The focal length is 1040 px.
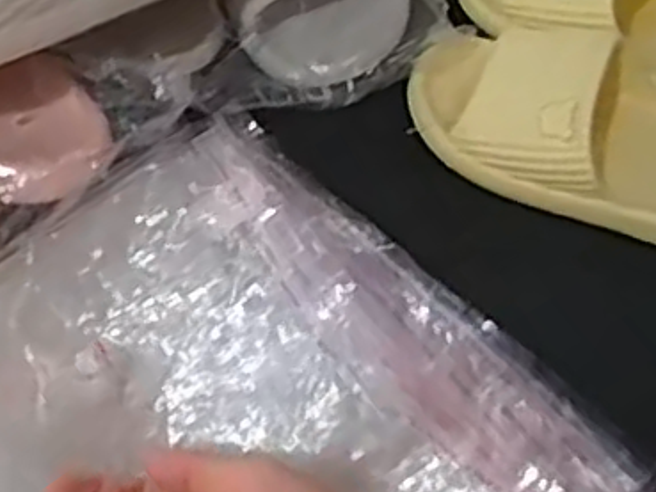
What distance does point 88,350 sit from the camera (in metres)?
0.48

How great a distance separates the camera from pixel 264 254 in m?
0.48

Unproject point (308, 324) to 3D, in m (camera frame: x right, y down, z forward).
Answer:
(-0.009, 0.035, 0.467)

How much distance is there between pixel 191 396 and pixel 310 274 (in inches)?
3.06

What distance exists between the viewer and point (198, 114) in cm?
57.6

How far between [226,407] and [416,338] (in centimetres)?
9.2

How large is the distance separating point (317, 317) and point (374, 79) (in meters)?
0.19

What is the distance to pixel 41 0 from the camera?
1.668 feet

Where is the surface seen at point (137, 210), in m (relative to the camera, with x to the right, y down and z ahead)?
(-0.089, -0.017, 0.488)

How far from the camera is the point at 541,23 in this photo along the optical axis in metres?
0.61

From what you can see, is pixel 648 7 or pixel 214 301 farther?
pixel 648 7

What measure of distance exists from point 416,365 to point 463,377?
25 millimetres

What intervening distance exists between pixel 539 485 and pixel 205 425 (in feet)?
0.49

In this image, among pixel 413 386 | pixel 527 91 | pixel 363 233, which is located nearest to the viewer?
pixel 413 386

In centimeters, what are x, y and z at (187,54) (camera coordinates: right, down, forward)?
(-8.2, -11.2, 60.6)

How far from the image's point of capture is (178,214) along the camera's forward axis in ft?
1.60

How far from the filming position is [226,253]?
484 millimetres

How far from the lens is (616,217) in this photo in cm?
55.5

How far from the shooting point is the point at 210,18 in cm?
64.0

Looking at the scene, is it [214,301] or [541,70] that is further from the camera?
[541,70]

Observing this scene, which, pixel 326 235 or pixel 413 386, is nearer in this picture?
pixel 413 386

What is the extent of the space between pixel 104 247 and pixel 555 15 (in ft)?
1.00

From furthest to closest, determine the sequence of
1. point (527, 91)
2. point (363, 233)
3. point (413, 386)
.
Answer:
point (527, 91), point (363, 233), point (413, 386)
